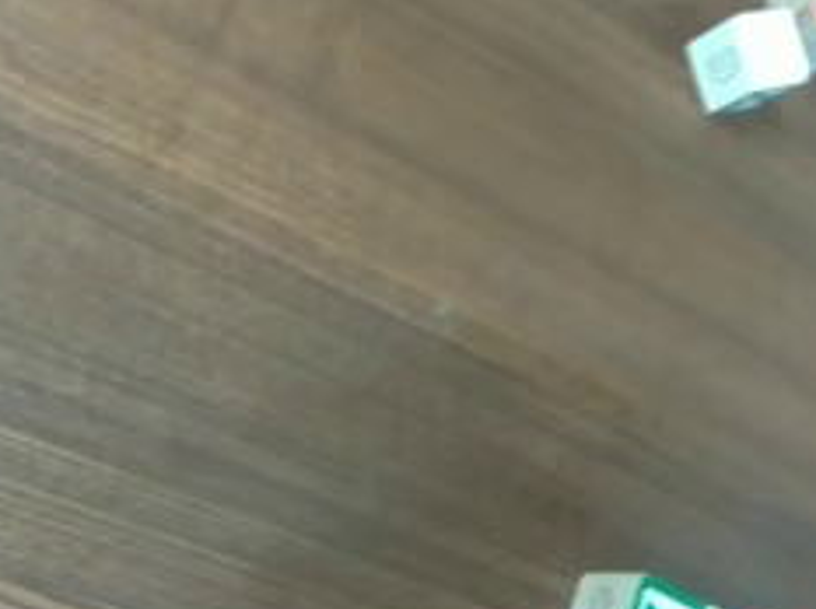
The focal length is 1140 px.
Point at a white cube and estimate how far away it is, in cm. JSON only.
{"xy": [747, 57], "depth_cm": 42.9}
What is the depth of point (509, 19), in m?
0.415
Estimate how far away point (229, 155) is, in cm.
35.4
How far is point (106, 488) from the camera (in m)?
0.317
